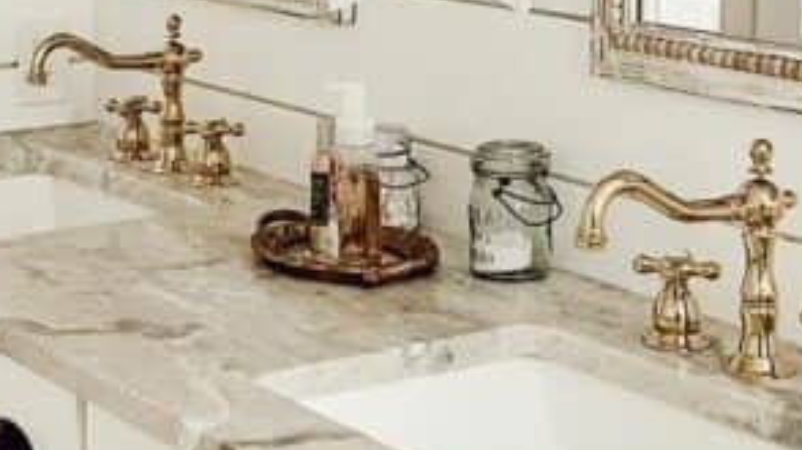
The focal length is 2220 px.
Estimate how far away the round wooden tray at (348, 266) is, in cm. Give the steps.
Edges: (250, 239), (438, 269)
True size ≈ 19.9 cm
Size in the image = √((438 − 250)² + (269 − 239)²) = 190 px
Depth = focal length × true size / size in the image = 2220 × 19.9 / 190 = 232.5 cm
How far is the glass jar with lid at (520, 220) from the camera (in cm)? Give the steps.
Edges: (514, 139), (514, 283)
True size ≈ 14.8 cm
Size in the image = 283 − 139 = 144 px
Depth = focal length × true size / size in the image = 2220 × 14.8 / 144 = 228.2 cm
